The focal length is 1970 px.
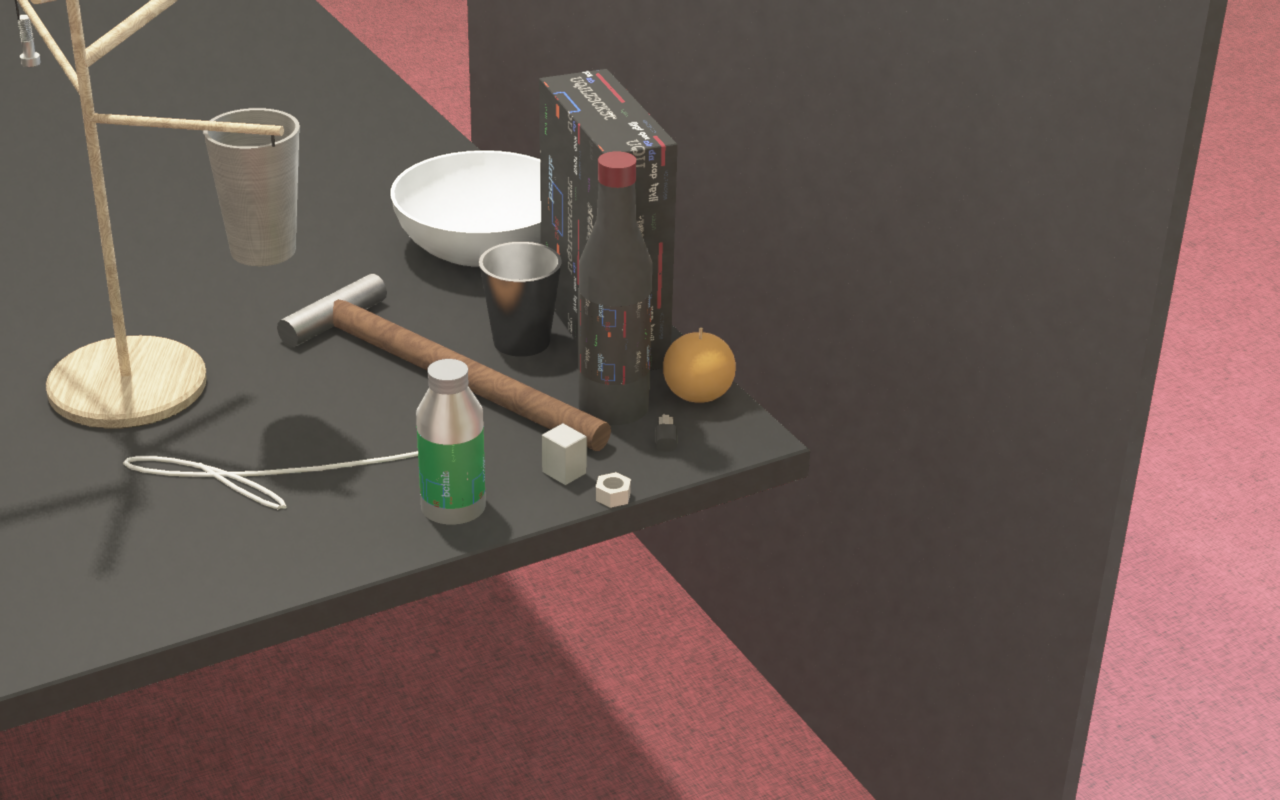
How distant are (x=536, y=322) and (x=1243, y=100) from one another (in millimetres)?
2922

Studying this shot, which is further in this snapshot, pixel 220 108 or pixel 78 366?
pixel 220 108

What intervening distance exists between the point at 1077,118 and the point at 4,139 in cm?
111.6

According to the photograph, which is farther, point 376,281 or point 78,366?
point 376,281

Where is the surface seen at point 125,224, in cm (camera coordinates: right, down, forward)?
(-50.6, -17.2, 193.2)

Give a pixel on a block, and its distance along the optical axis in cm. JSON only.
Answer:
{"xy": [564, 454], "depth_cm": 155.8}

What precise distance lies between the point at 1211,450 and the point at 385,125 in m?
1.558

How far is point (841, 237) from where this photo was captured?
216.7cm

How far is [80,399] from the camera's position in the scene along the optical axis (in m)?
1.641

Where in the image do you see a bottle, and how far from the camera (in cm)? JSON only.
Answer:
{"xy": [450, 446], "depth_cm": 148.8}

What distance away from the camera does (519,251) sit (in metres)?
1.746

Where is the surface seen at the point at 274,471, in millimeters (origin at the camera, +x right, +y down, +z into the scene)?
(-293, 57, 1577)

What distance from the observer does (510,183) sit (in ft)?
6.396

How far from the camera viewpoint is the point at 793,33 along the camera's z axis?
2.149m

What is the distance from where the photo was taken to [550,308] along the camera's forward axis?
5.653 feet

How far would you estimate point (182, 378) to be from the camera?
1671 millimetres

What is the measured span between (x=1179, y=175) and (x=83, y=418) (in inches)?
37.10

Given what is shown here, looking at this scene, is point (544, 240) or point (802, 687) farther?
point (802, 687)

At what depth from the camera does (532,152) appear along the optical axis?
285.1 centimetres
